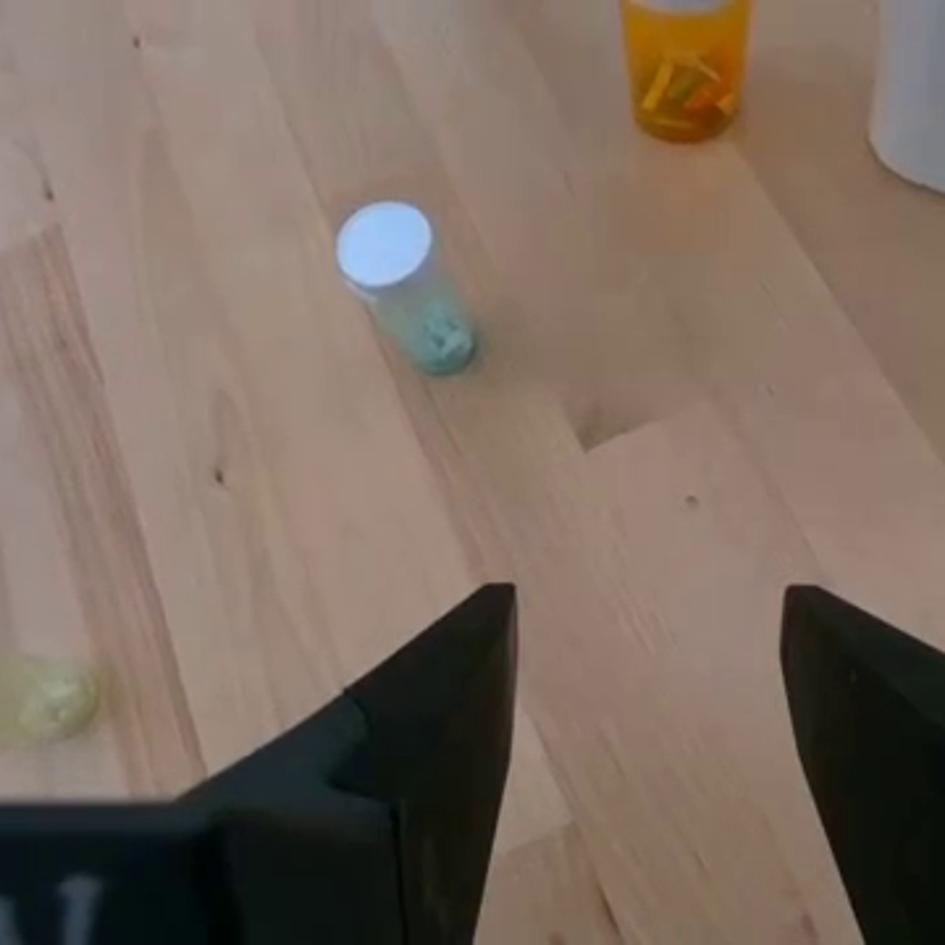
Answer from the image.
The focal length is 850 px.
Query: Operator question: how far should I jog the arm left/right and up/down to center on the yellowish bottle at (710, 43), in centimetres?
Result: right by 2.9, then up by 8.8
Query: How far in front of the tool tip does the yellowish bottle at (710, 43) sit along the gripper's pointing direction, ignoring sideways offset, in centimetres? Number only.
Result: 19.5
